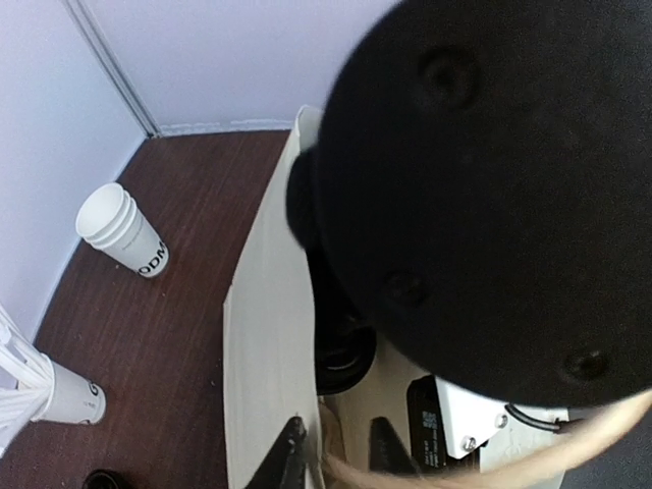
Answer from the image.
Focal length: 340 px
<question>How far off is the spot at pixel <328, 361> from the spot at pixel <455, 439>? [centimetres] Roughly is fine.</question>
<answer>11 centimetres.</answer>
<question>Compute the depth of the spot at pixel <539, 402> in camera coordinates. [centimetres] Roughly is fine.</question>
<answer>4 centimetres.</answer>
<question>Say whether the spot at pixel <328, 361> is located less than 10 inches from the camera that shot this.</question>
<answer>Yes.</answer>
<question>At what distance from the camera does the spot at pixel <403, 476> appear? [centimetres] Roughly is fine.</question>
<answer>6 centimetres.</answer>
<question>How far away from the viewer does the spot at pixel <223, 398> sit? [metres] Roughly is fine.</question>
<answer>0.37 metres.</answer>
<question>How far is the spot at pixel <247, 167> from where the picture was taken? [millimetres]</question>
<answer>568 millimetres.</answer>
